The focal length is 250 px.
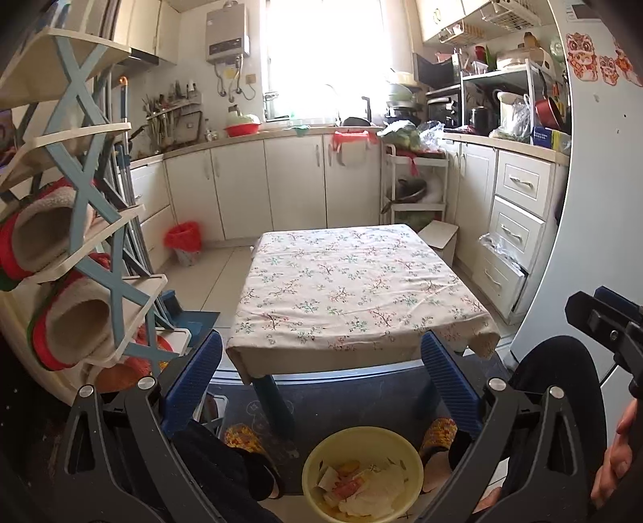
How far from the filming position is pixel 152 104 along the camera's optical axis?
57.76 inches

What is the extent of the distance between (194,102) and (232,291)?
161.2 centimetres

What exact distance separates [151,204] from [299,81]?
1523 mm

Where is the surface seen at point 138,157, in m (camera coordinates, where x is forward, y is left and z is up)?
(1.610, 1.606, 0.919)

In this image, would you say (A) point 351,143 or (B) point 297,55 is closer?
(A) point 351,143

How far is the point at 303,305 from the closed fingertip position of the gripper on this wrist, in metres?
0.359

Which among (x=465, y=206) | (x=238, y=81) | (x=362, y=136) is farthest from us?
(x=238, y=81)

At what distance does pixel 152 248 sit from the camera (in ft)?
4.300

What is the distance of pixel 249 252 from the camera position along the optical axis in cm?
167.3

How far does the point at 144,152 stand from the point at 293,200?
1.473m

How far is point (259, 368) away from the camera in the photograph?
0.427 meters

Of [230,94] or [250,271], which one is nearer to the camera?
[250,271]

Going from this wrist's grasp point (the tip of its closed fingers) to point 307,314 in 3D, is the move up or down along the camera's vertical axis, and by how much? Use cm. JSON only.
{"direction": "down", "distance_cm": 6.3}

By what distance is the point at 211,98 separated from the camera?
1609 millimetres

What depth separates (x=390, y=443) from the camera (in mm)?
385

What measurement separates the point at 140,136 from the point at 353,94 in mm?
1894

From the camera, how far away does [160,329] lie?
541 mm

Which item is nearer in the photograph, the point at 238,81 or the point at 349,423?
the point at 349,423

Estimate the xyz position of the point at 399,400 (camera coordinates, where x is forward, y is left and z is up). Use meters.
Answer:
(0.684, -0.259, -0.447)

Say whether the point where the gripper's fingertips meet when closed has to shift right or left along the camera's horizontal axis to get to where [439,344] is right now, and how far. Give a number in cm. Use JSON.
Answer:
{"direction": "right", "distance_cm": 5.2}

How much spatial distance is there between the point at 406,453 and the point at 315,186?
1.494 meters

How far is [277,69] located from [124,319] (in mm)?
2186

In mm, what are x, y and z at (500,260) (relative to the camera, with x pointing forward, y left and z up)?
(857, -775, 4)

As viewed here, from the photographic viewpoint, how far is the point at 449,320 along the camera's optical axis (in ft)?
1.323

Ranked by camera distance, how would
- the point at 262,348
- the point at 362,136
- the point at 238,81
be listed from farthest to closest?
1. the point at 238,81
2. the point at 362,136
3. the point at 262,348

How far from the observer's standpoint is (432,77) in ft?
4.473

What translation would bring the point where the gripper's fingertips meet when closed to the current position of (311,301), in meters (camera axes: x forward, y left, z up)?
(0.368, 0.016, -0.045)
